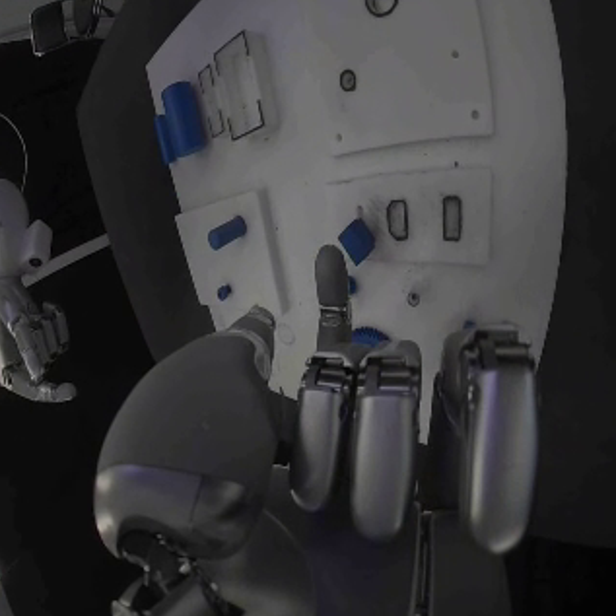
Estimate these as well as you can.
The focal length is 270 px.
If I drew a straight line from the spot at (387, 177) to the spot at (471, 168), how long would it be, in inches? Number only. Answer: 2.2
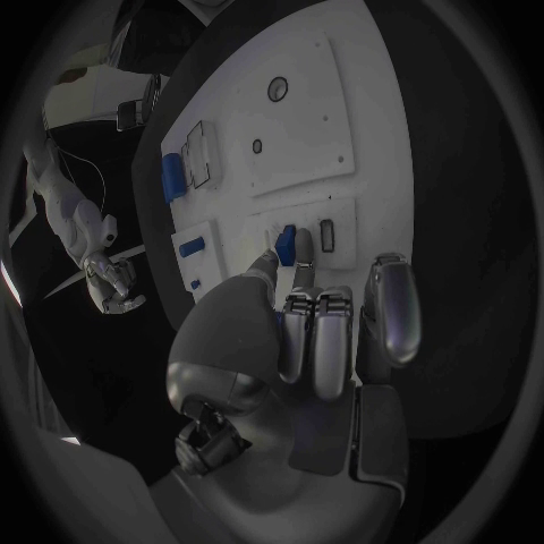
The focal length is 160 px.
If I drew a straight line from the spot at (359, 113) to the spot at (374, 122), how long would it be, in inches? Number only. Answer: 0.5
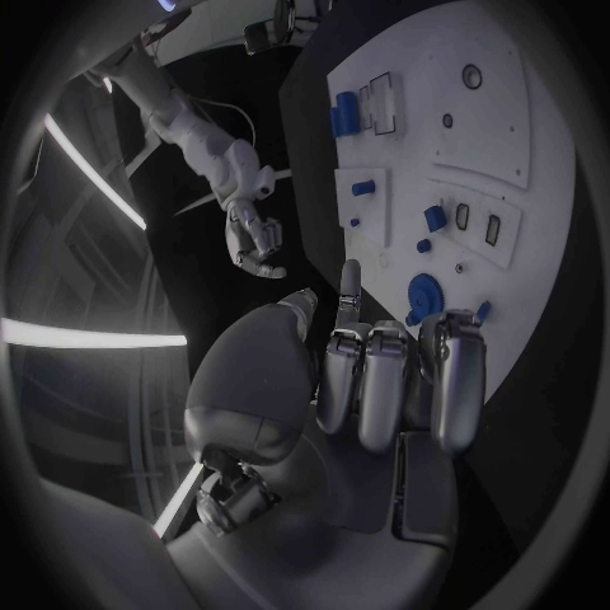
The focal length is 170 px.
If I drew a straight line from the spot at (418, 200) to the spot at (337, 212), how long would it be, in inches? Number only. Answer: 9.5
